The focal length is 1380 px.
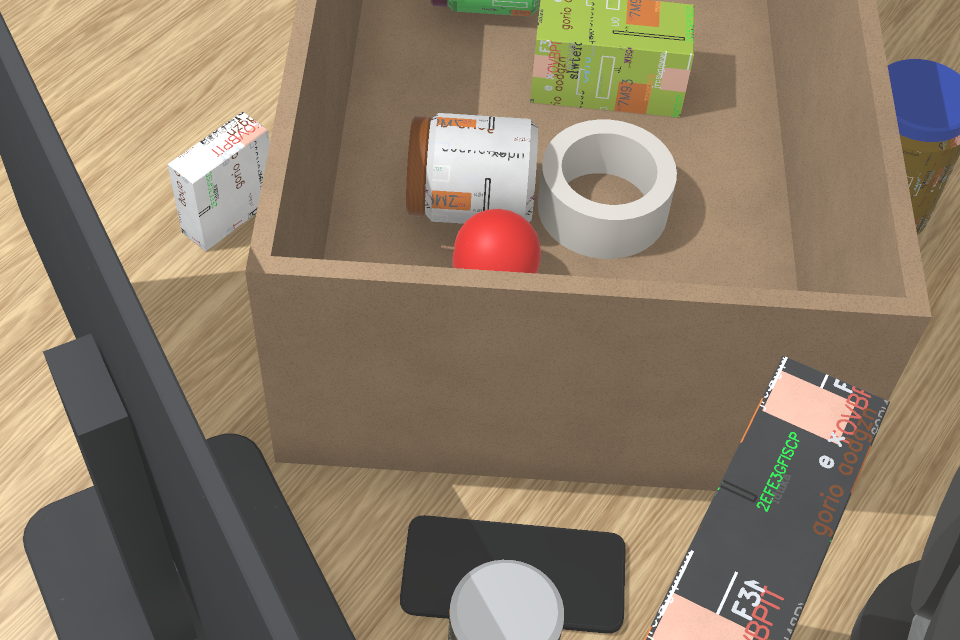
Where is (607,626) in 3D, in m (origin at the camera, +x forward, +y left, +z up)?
(0.906, -0.084, -0.202)

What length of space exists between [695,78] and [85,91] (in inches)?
20.92

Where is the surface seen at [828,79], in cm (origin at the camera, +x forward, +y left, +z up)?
(102.9, -26.1, 18.0)

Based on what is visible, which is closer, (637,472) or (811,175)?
(637,472)

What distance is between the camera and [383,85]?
3.928 ft

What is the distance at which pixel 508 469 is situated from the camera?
96.8 cm

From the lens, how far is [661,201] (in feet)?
3.505

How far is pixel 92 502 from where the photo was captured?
941mm

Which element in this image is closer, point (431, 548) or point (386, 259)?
point (431, 548)

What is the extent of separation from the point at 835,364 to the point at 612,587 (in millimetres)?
214

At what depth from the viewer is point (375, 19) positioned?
124.6 centimetres

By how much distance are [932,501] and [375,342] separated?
424mm

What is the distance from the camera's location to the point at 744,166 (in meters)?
1.159

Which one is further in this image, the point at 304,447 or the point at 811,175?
the point at 811,175

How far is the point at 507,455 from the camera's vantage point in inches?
37.51

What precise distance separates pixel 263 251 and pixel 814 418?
13.14 inches

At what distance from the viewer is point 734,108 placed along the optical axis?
47.19 inches
